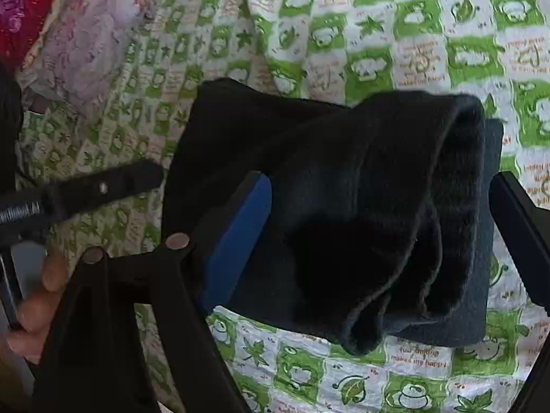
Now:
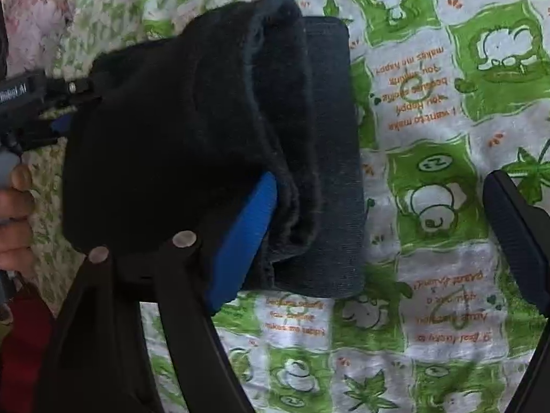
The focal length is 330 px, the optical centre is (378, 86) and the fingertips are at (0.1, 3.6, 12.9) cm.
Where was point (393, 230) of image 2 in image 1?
[521, 288]
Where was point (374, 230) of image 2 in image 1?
[505, 288]
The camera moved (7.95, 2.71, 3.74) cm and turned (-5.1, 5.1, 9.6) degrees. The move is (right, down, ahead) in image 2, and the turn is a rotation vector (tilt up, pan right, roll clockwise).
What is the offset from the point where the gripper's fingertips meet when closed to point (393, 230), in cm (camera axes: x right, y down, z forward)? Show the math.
Match in image 1: (521, 288)
Lens distortion: too large to triangulate
Estimated depth ≈ 12.8 cm
Right of the camera ≈ 0.6 cm
Down from the camera ≈ 6.0 cm
Offset = (right, down, depth) − fingertips = (0.6, 6.0, 12.8) − (0.1, 3.6, 12.9) = (0.5, 2.4, -0.1) cm
Between the fingers? no
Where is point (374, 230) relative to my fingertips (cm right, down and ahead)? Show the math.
Match in image 1: (505, 288)
Lens distortion: too large to triangulate
Estimated depth ≈ 13.2 cm
Right of the camera ≈ -0.2 cm
Down from the camera ≈ 6.2 cm
Offset = (right, down, depth) − fingertips = (-0.2, 6.2, 13.2) − (0.1, 3.6, 12.9) = (-0.3, 2.6, 0.3) cm
Between the fingers? no
